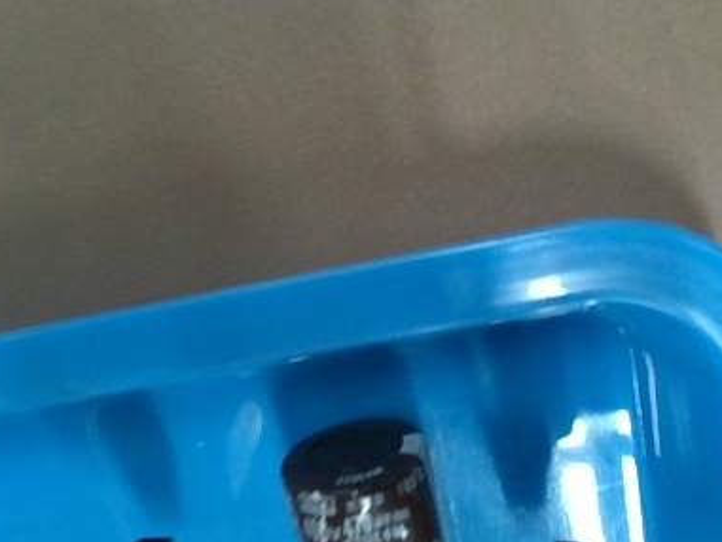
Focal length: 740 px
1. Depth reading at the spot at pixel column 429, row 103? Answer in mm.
about 142 mm
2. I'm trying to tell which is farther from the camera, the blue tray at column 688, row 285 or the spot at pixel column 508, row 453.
the spot at pixel column 508, row 453
